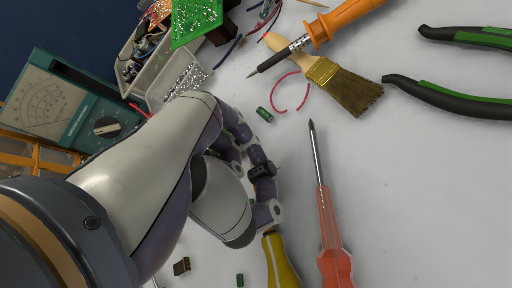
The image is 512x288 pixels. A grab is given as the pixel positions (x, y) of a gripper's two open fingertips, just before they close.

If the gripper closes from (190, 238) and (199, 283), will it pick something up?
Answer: No

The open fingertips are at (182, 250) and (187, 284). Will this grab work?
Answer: Yes

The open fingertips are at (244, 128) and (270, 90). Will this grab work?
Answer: No

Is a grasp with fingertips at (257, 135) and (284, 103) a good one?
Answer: Yes

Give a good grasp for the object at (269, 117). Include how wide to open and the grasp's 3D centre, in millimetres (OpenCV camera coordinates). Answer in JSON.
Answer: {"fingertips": [[257, 127], [276, 104]], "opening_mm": 32, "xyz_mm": [12, -31, 247]}

